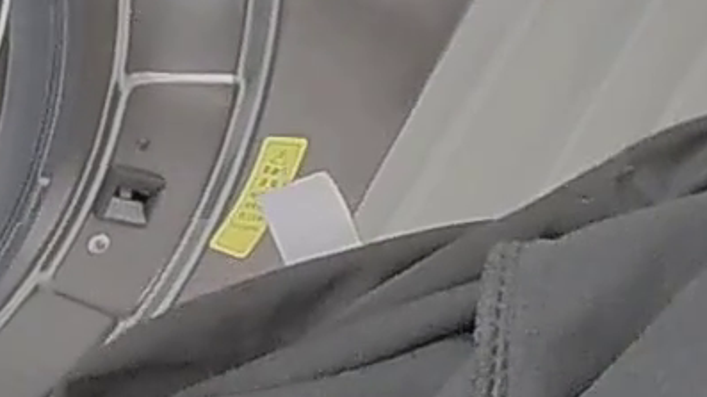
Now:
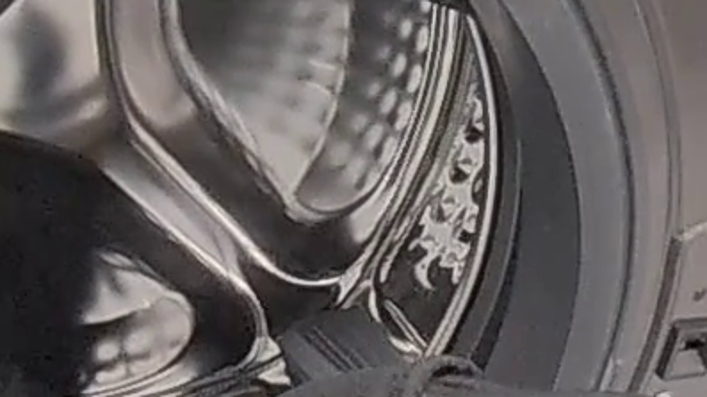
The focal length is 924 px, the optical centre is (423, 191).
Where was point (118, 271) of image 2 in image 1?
out of view
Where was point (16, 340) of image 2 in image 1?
out of view
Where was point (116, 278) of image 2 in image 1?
out of view
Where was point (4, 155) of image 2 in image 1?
out of view
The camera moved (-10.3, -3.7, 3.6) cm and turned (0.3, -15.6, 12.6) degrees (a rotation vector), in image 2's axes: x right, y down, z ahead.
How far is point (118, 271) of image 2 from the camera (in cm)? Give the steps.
In image 1: out of view, so can't triangulate
Depth by eye ≈ 54.4 cm
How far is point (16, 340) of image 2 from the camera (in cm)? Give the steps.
In image 1: out of view, so can't triangulate
Depth by eye ≈ 53.3 cm
